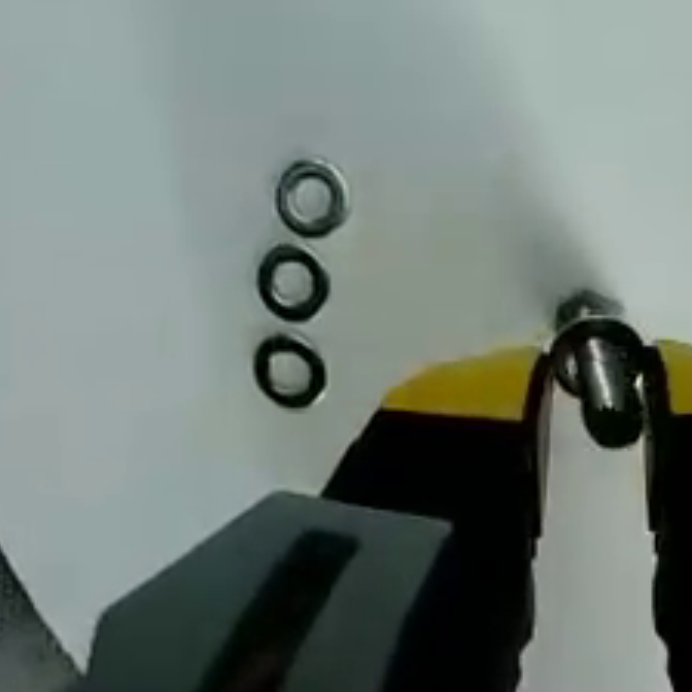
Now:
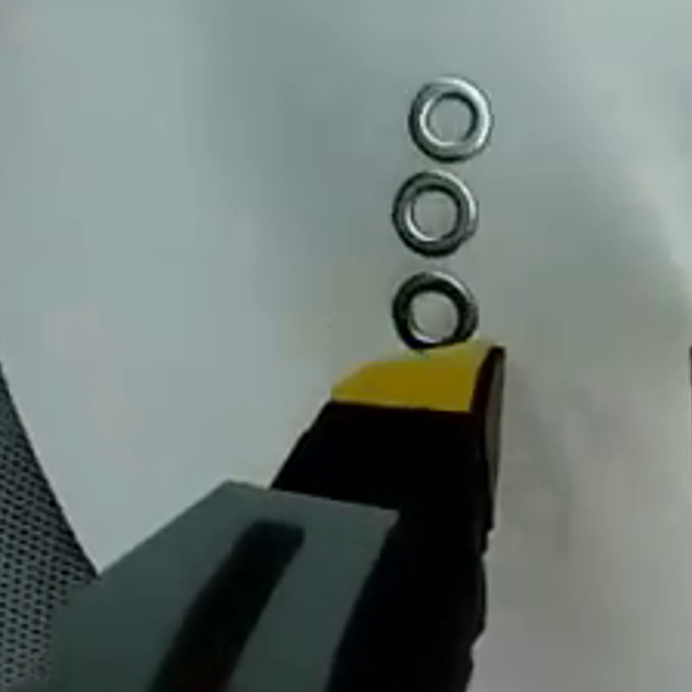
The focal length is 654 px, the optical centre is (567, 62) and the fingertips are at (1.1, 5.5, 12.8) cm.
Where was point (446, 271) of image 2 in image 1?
[301, 334]
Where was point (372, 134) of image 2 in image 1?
[246, 201]
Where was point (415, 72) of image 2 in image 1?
[287, 148]
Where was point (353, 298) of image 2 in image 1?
[220, 351]
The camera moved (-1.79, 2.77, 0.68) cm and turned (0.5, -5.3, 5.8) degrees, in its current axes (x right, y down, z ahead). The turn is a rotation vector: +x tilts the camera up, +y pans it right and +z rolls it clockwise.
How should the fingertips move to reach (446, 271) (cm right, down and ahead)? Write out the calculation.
Match in image 1: (301, 334)
Lens distortion: too large to triangulate
Depth ≈ 14.0 cm
Right of the camera ≈ -2.7 cm
Down from the camera ≈ 4.7 cm
From the fingertips = (right, down, depth) - fingertips = (-2.7, 4.7, 14.0) - (1.1, 5.5, 12.8) = (-3.8, -0.8, 1.2) cm
Between the fingers? maybe
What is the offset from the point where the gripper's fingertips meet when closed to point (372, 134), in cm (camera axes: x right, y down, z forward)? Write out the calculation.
Match in image 1: (246, 201)
Lens distortion: too large to triangulate
Depth ≈ 15.0 cm
Right of the camera = (x - centre x) × depth / focal length = (372 - 567) × 15.0 / 654 = -4.5 cm
Down from the camera = (y - centre y) × depth / focal length = (134 - 62) × 15.0 / 654 = 1.7 cm
From the fingertips = (right, down, depth) - fingertips = (-4.5, 1.7, 15.0) - (1.1, 5.5, 12.8) = (-5.6, -3.8, 2.2) cm
Between the fingers? no
